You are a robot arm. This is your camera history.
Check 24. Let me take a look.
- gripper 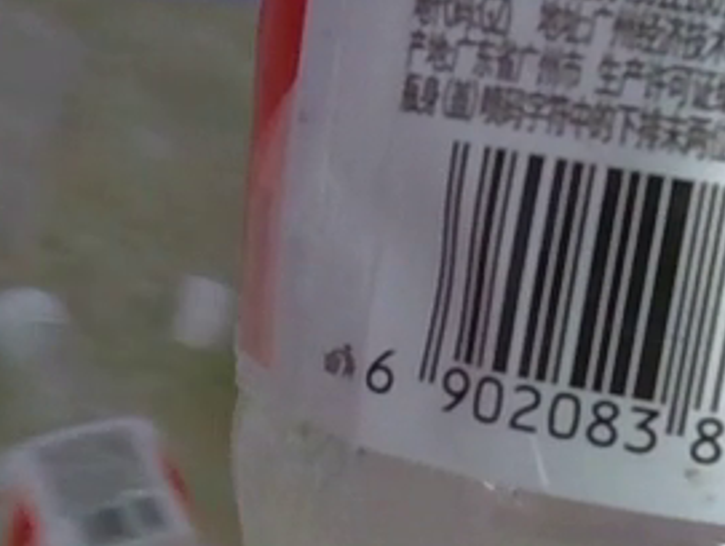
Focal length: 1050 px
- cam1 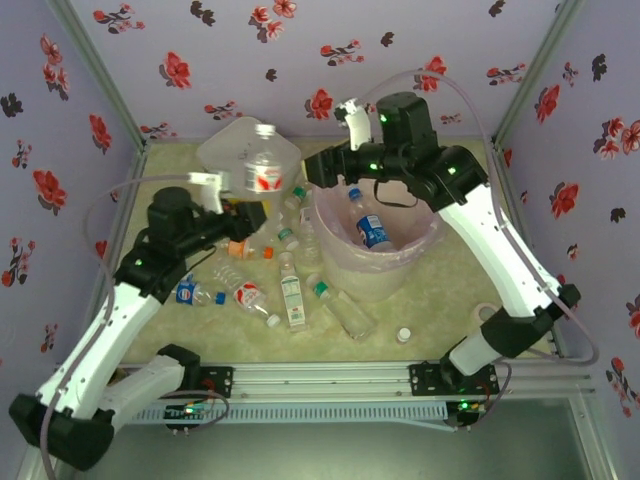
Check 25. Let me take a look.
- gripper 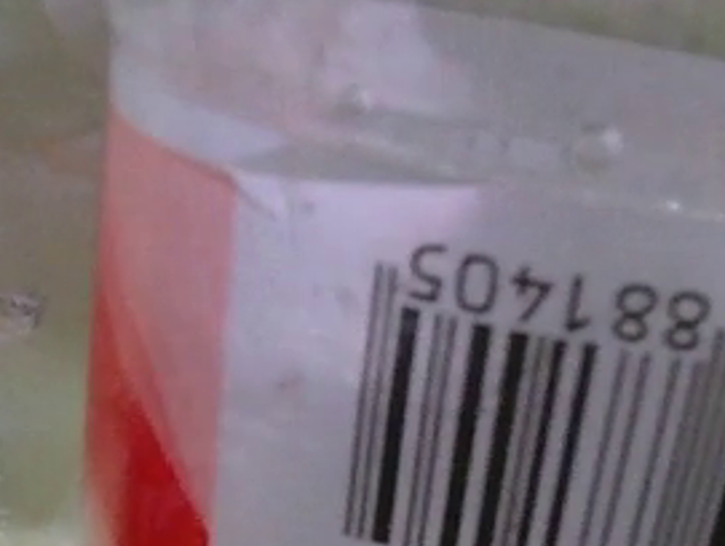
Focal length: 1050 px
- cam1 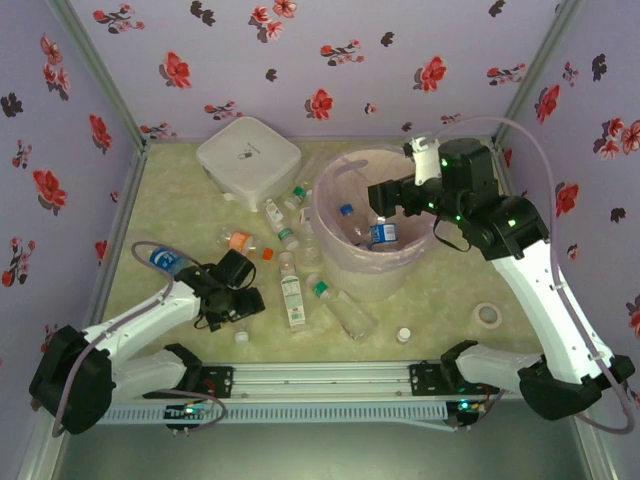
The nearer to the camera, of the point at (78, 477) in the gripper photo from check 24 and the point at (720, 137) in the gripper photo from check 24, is the point at (720, 137) in the gripper photo from check 24.
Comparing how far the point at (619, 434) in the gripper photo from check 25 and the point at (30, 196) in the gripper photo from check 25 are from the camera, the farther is the point at (30, 196) in the gripper photo from check 25.
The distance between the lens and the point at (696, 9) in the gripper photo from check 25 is 0.096 m.
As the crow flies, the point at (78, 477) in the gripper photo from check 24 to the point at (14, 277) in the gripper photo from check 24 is 0.143 m.
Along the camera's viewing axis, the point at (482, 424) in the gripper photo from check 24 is 0.062 m out.
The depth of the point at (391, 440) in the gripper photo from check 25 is 0.057 m.
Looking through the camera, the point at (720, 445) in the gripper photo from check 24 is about 0.058 m away.
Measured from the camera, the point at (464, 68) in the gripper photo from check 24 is 0.061 m away.
